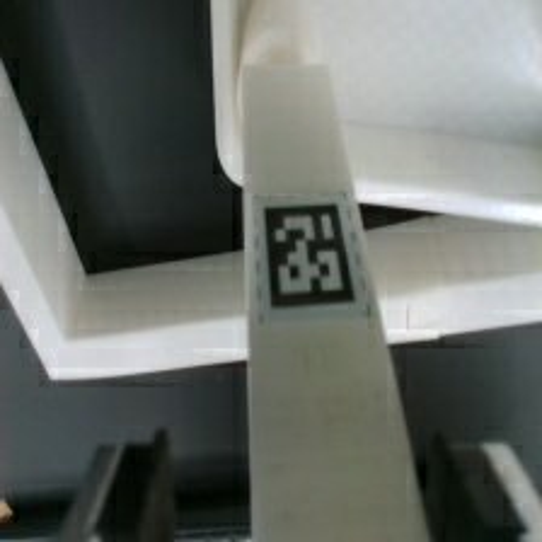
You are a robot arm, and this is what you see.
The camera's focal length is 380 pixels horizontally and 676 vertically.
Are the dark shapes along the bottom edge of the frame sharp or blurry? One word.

Blurry

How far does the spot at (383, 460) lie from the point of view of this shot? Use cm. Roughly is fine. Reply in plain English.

It's 7 centimeters away.

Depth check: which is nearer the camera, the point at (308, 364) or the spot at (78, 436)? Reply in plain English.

Going with the point at (308, 364).

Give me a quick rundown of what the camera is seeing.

A long off-white bar with a black-and-white square marker on it runs up the middle of the view. Behind it are a white angled frame and part of a white panel with a rounded corner, over a dark surface. Blurry dark shapes, probably the gripper's fingers, show at the bottom left and right.

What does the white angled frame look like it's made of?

It looks like smooth white plastic, though it could be painted.

